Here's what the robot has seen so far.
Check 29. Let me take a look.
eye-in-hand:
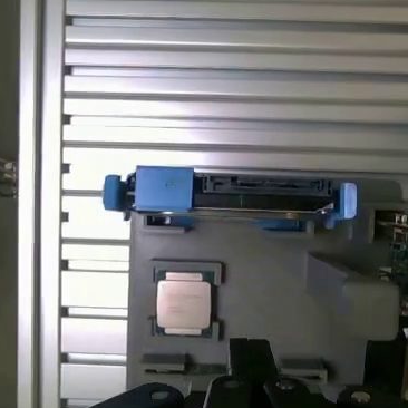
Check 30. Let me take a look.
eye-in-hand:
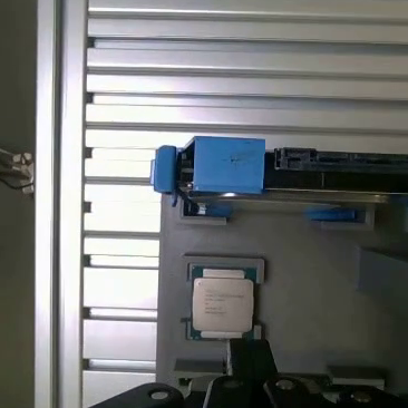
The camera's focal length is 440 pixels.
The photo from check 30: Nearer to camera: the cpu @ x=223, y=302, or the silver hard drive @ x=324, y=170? The silver hard drive.
